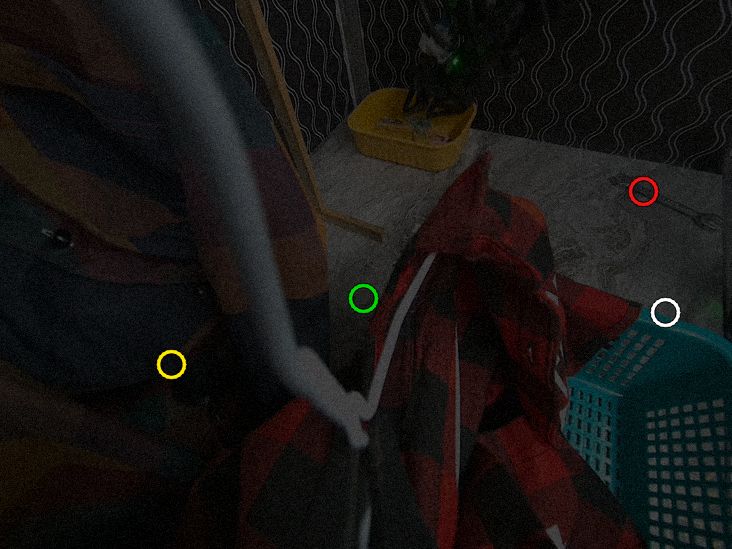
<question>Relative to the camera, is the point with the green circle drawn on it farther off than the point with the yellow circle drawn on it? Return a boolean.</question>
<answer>true</answer>
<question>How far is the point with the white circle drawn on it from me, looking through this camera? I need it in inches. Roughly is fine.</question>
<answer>roughly 15 inches</answer>
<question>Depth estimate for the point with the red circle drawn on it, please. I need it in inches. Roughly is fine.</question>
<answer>roughly 19 inches</answer>
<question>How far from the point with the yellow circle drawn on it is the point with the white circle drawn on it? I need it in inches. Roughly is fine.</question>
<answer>roughly 22 inches</answer>
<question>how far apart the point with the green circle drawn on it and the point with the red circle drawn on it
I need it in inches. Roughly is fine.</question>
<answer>roughly 19 inches</answer>
